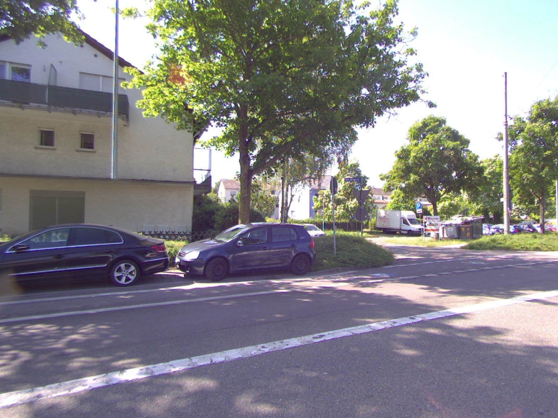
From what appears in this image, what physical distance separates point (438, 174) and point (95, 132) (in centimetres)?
2672

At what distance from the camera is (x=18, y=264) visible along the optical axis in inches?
296

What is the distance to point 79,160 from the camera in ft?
55.4

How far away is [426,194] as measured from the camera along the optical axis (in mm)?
29232

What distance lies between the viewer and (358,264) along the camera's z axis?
39.2ft

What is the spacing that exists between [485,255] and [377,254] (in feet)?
17.4

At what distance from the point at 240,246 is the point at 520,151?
21208 mm

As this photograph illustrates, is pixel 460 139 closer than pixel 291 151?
No

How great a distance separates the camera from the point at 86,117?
54.8 ft

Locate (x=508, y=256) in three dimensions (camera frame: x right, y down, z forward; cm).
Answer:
(935, 187, 1393)

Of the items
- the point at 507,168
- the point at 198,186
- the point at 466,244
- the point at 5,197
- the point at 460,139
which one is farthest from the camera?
the point at 460,139

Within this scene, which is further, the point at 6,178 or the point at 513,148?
the point at 513,148

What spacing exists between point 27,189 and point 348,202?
3275cm

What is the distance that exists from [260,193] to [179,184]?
7.62 metres

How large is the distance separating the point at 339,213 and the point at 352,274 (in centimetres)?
3320

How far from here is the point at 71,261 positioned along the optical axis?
25.9ft

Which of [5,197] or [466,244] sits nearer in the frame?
[5,197]

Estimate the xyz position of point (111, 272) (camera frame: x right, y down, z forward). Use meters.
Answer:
(-3.86, 1.41, 8.27)

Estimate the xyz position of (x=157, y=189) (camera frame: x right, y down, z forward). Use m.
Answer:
(-6.11, -0.94, 18.08)

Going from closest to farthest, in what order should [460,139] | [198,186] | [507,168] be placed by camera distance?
[198,186]
[507,168]
[460,139]

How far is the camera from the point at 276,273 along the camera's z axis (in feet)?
33.8

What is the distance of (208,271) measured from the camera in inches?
365

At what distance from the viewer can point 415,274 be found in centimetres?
955
